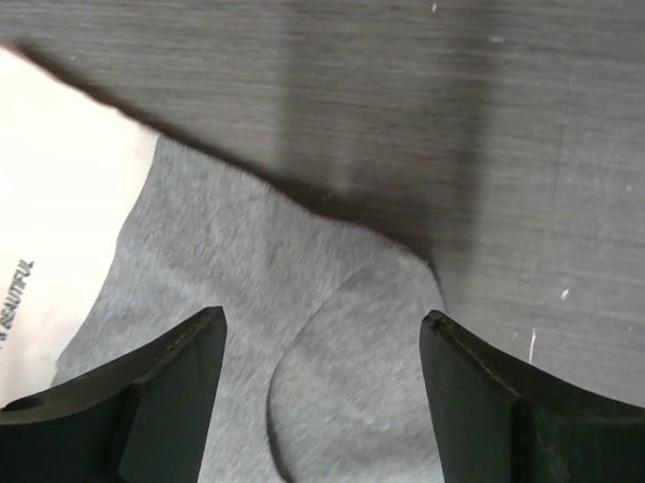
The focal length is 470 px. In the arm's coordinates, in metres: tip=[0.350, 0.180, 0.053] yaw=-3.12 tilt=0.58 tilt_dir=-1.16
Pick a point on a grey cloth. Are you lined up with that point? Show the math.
Grey cloth: at (325, 294)
Where the gripper would land: (345, 272)
Offset right in the picture: about -0.008 m
Offset up in the picture: about -0.011 m
Picture right, in the arm's axes = (cos(yaw), sin(yaw)) = (cos(-3.12), sin(-3.12)) = (-1.000, -0.022)
Picture up, in the arm's axes = (-sin(yaw), cos(yaw)) = (0.022, -1.000)
Move = offset right * picture right + offset up * picture up = -0.008 * (-1.000, -0.022) + (-0.011) * (0.022, -1.000) = (0.008, 0.011) m
Goal = tip + move = (0.350, 0.180) + (0.008, 0.011) = (0.358, 0.191) m
Distance to move = sqrt(0.008^2 + 0.011^2) = 0.014 m
Lined up (within 0.02 m)? 0.014 < 0.02, so yes
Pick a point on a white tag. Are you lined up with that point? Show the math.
White tag: at (67, 162)
Where the gripper would land: (345, 272)
Offset right in the picture: about -0.120 m
Offset up in the picture: about 0.040 m
Picture right, in the arm's axes = (cos(yaw), sin(yaw)) = (cos(-3.12), sin(-3.12)) = (-1.000, -0.022)
Picture up, in the arm's axes = (-sin(yaw), cos(yaw)) = (0.022, -1.000)
Move = offset right * picture right + offset up * picture up = -0.120 * (-1.000, -0.022) + 0.040 * (0.022, -1.000) = (0.121, -0.037) m
Goal = tip + move = (0.350, 0.180) + (0.121, -0.037) = (0.471, 0.143) m
Distance to move = sqrt(0.121^2 + (-0.037)^2) = 0.127 m
Lined up (within 0.02 m)? 0.127 >= 0.02, so no
